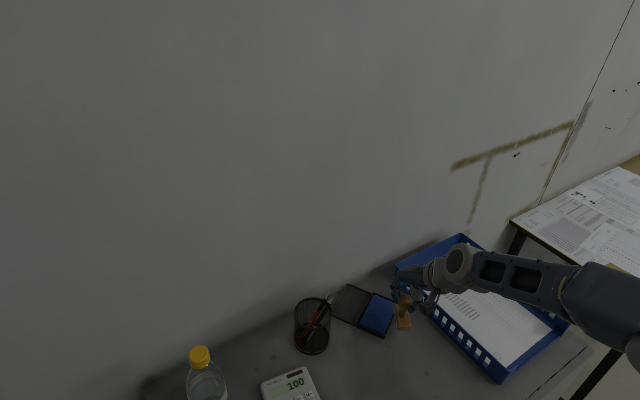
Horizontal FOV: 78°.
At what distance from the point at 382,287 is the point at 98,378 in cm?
65.5

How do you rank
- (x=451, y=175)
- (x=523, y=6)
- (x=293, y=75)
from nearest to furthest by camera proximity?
(x=293, y=75), (x=523, y=6), (x=451, y=175)

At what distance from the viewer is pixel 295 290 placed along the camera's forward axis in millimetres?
921

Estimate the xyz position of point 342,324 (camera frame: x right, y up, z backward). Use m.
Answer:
(0.053, -0.294, -0.936)

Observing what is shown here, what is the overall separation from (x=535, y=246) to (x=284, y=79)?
1.559 meters

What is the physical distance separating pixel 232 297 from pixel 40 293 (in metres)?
0.334

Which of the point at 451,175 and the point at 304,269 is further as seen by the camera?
the point at 451,175

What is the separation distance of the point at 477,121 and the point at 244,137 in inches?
24.26

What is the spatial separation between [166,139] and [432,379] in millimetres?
706

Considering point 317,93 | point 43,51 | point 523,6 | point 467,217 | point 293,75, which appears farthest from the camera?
point 467,217

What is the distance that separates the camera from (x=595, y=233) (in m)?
1.368

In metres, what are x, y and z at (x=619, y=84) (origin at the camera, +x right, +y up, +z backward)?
(0.998, 0.385, -1.320)

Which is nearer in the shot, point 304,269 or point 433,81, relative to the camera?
point 433,81

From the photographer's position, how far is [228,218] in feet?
2.283

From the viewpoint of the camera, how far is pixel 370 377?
833mm

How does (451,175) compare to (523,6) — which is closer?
(523,6)

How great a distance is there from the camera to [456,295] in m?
1.019

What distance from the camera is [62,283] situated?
58.6cm

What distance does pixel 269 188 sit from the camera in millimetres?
712

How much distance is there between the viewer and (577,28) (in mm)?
996

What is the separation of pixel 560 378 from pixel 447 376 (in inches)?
9.75

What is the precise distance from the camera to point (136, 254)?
631 mm

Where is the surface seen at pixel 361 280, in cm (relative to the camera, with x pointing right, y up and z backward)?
(11.0, -21.4, -105.1)
